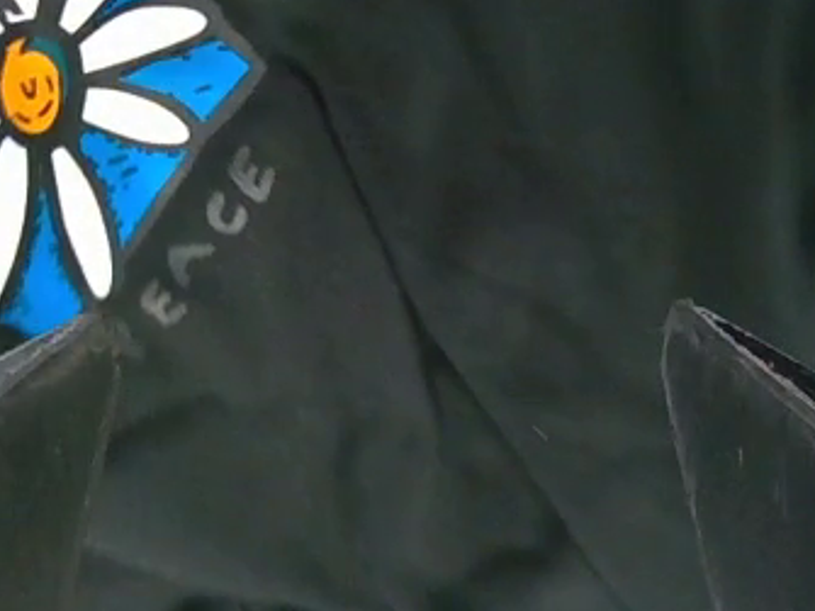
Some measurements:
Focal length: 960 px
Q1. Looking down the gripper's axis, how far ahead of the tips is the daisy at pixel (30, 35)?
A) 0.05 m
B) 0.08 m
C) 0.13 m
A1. A)

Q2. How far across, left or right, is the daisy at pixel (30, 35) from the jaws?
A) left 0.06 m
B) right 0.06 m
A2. A)

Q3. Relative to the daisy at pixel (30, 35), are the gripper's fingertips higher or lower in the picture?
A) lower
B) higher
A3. A)

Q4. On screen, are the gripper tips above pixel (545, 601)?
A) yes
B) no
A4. A)

